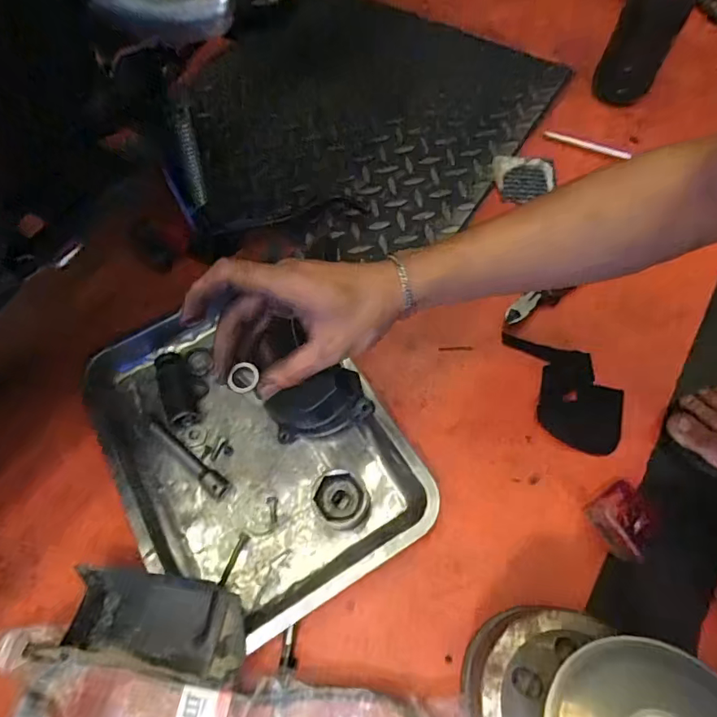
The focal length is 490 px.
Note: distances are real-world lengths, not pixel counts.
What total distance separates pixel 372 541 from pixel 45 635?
29.3 cm

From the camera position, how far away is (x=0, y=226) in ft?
1.841

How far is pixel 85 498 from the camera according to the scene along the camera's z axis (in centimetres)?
50.2

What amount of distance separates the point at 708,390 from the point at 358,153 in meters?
0.531

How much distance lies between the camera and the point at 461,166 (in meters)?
0.694

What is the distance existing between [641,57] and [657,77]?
7.1cm

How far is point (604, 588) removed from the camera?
491 mm

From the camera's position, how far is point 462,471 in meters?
0.509

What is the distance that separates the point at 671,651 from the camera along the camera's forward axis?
10.99 inches

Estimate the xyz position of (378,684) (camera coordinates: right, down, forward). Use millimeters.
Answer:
(17, 282, 426)

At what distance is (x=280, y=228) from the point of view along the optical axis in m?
0.634

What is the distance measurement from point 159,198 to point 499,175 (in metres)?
0.447

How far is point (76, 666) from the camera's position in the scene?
40.4 centimetres

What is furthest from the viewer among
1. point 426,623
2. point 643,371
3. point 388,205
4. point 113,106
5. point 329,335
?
point 388,205

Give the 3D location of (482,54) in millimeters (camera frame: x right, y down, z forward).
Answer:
(203, -497, 807)

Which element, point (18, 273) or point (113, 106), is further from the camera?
point (18, 273)

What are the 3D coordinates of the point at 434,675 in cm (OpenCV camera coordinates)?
(6.6, 27.6, 42.9)

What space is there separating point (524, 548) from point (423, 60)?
77.7cm

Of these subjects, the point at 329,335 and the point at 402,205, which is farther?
the point at 402,205

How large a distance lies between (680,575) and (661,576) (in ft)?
0.053

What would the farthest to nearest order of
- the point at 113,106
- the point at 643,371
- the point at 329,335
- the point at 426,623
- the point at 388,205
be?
the point at 388,205 → the point at 643,371 → the point at 113,106 → the point at 426,623 → the point at 329,335

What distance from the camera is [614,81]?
2.371ft

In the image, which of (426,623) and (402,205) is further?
(402,205)
